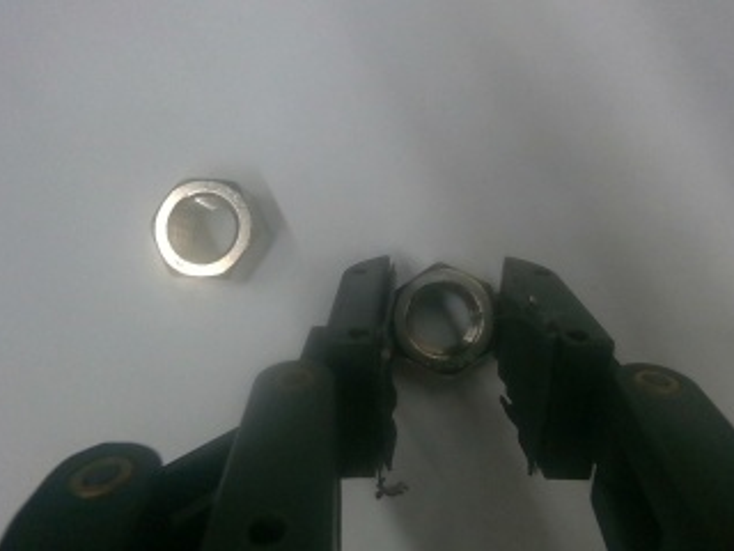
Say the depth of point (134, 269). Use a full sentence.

Relative to the camera, point (134, 269) sits at a depth of 12.0 cm.

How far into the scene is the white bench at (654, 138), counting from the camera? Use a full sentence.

The white bench at (654, 138) has a depth from the camera of 11.3 cm.

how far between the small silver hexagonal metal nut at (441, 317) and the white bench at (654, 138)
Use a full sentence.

The real-world distance between the small silver hexagonal metal nut at (441, 317) and the white bench at (654, 138) is approximately 6.9 cm.

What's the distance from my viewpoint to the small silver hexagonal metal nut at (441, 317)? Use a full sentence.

The estimated depth of the small silver hexagonal metal nut at (441, 317) from the camera is 9.4 cm.

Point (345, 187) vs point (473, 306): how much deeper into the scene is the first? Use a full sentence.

The additional distance from the camera to point (345, 187), beyond point (473, 306), is 2.6 cm.

